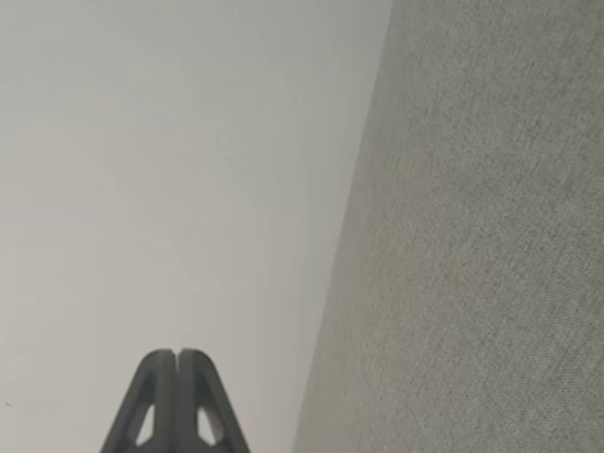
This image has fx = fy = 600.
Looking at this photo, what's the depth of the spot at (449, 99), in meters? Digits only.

0.278

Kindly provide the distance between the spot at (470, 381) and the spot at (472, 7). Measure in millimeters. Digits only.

147

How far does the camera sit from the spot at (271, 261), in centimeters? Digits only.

58.2

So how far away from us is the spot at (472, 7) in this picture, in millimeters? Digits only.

263

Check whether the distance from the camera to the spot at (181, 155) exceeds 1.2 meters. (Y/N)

N

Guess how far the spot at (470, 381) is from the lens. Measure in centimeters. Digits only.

24.6

